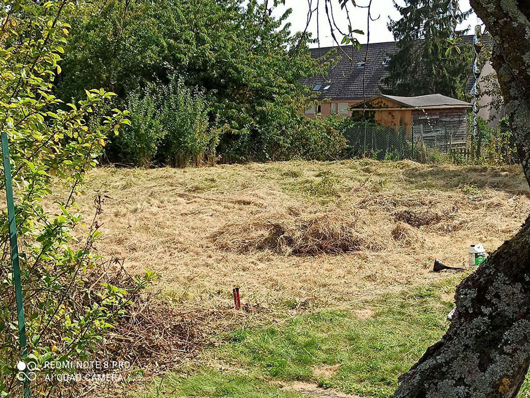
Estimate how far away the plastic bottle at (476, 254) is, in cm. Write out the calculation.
Edges: (476, 244), (475, 268)
Physical size ≈ 27.8 cm
Size in pixels = √((476 - 475)² + (268 - 244)²) = 24 px
Focal length ≈ 550 px
Depth = focal length · physical size / size in pixels = 550 · 27.8 / 24 = 637.1 cm
